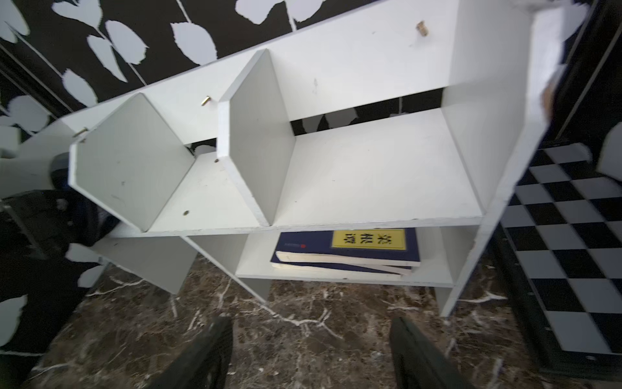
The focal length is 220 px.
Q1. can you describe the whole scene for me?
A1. a white shelf unit with several compartments stands on a dark brown marbled surface, and its upper compartments are empty while some books lie flat on the lower shelf. behind it is a black backdrop with white leaf shapes, and there's a black and white checkered pattern on the right. two dark, blurry gripper fingers poke in at the bottom.

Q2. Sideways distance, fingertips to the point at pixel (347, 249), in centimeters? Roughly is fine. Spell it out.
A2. Right by five centimetres

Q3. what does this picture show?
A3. it shows a white shelf unit on a dark marbled surface, with a couple of books lying flat on its lower shelf.

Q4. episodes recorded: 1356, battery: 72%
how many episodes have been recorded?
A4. 1356 episodes have been recorded.

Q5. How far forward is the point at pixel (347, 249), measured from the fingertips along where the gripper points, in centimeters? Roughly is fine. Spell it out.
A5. Seventeen centimetres

